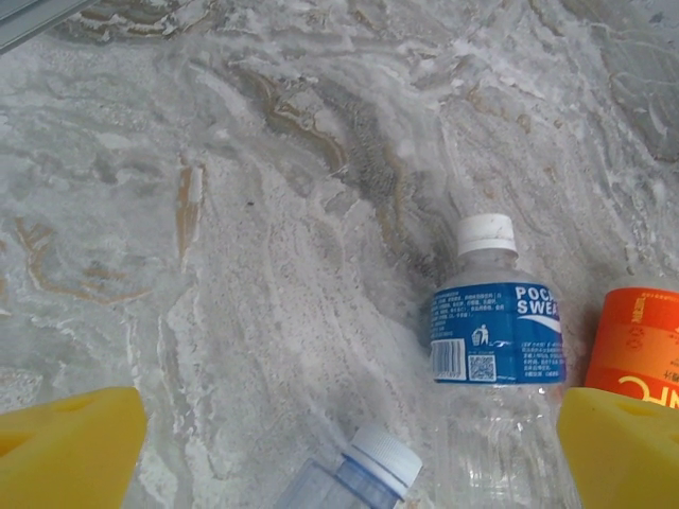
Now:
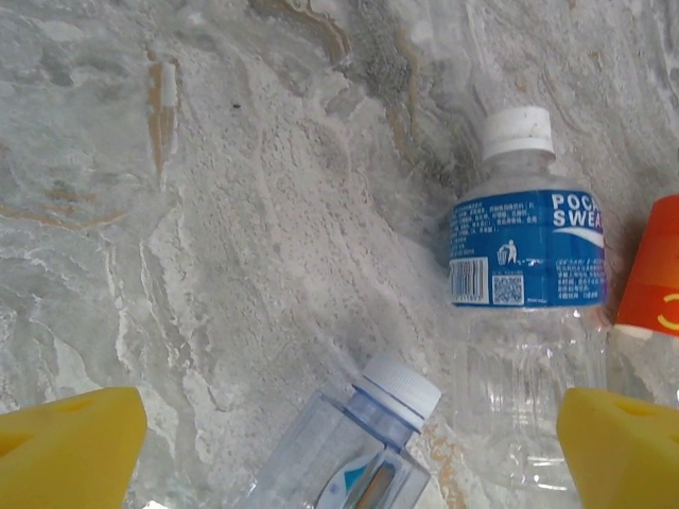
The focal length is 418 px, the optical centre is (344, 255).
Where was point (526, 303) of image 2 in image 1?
[498, 380]
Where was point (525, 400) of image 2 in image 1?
[501, 476]
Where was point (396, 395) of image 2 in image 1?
[382, 462]
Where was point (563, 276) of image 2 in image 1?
[528, 356]
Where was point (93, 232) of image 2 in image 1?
[119, 307]
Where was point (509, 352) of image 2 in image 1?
[485, 425]
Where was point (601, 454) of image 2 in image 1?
on the gripper
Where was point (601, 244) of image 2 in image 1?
[558, 330]
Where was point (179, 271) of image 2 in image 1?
[191, 344]
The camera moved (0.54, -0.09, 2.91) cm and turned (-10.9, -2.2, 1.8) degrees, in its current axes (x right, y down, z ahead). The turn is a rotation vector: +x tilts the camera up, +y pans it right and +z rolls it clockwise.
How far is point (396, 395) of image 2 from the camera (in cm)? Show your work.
Match in image 1: (382, 462)
Lens distortion: small
Without the rotation = (382, 462) rotated by (10.9, 2.2, -1.8) degrees = (400, 370)
Disparity in y = 370 - 395 = -25 px
Pixels from centre = 370 - 255 = 115 px
Depth = (focal length * move down - pixels from centre * move ahead) / disparity = (418 * (-0.09) - 115 * 2.91) / (-25) = (-37.62 - 334.65) / (-25) = -372.27 / (-25) = 14.9 cm
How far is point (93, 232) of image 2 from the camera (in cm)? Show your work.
Match in image 1: (119, 307)
Lens distortion: small
Without the rotation = (119, 307) rotated by (10.9, 2.2, -1.8) degrees = (141, 234)
Disparity in x = 141 - 93 = 48 px
Pixels from centre = 141 - 344 = -203 px
Depth = (focal length * move right - pixels from centre * move ahead) / disparity = (418 * 0.54 - (-203) * 2.91) / 48 = (225.72 - (-590.73)) / 48 = 816.45 / 48 = 17.0 cm
